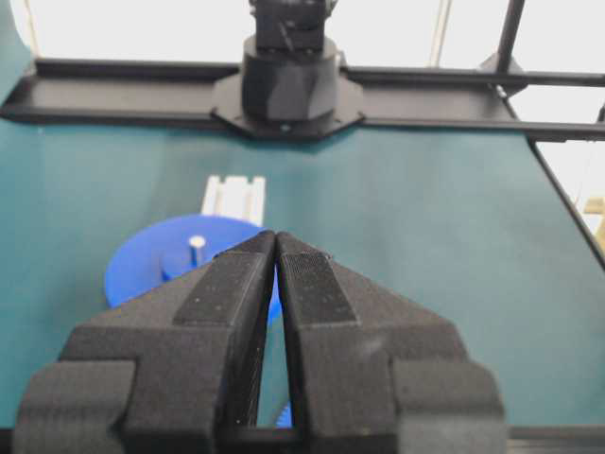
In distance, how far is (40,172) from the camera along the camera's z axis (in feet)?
2.43

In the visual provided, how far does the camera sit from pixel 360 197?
70.2 centimetres

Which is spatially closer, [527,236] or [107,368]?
[107,368]

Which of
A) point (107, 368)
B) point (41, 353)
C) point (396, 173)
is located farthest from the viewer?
point (396, 173)

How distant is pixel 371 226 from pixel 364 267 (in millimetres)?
74

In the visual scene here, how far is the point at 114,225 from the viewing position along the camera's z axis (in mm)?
636

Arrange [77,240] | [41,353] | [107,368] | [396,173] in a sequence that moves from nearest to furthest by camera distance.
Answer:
[107,368]
[41,353]
[77,240]
[396,173]

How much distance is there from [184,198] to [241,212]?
0.08m

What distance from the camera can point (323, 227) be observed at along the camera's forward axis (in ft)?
2.12

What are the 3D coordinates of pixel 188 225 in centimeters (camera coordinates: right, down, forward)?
(-9.1, 0.2, 53.1)

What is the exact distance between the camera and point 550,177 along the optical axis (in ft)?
2.43

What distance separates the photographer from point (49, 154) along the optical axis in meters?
0.79

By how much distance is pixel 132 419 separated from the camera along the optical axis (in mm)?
75

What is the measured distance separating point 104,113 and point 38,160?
0.12m

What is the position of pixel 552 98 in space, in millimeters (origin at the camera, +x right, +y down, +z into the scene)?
(523, -249, 1202)

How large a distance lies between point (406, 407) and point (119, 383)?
0.04 meters

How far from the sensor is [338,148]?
819 mm

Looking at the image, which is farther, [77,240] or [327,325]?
[77,240]

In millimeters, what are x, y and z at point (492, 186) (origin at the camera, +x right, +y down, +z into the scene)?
(245, -44, 732)

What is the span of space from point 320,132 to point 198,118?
0.17 metres

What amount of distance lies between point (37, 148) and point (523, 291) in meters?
0.63

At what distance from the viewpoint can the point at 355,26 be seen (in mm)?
1565
